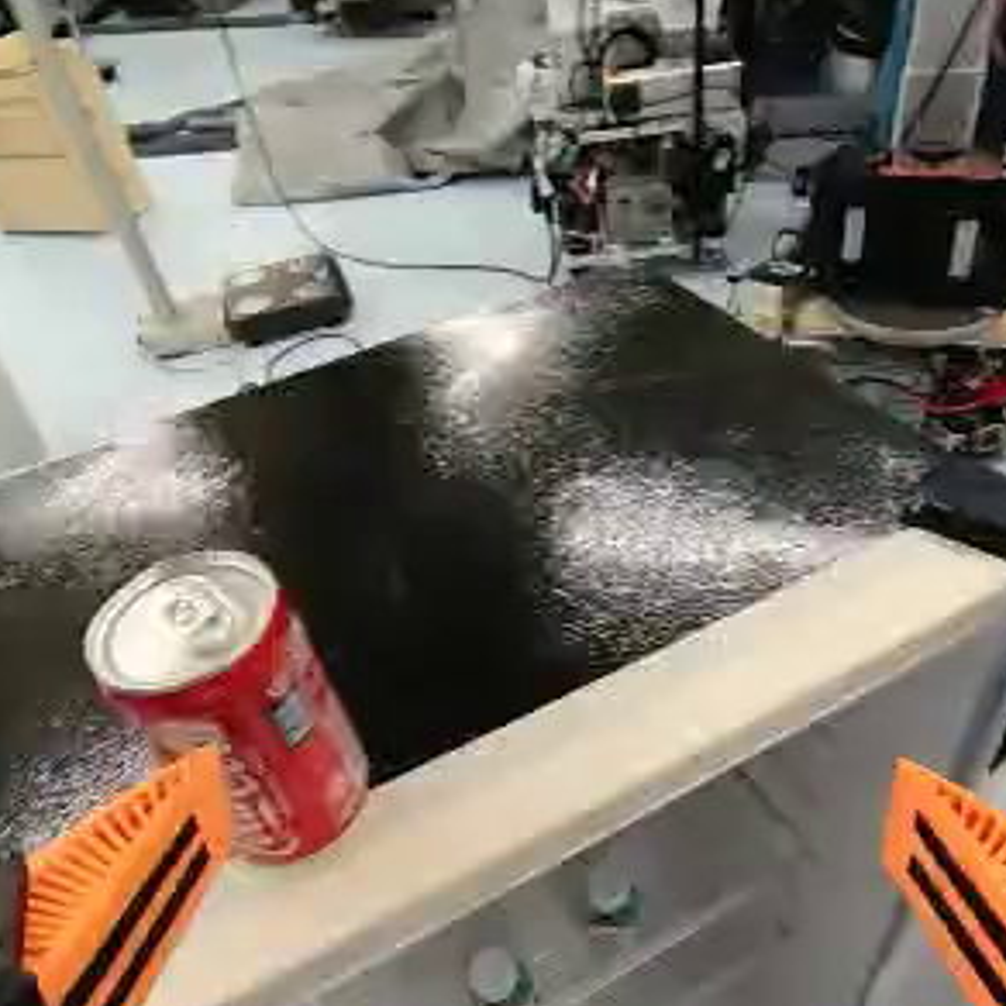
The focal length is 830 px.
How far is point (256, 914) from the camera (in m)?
0.283
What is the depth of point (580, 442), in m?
0.459
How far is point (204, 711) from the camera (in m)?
0.256
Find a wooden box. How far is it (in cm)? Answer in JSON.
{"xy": [36, 136], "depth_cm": 287.0}
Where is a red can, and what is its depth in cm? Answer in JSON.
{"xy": [253, 697], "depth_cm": 26.1}
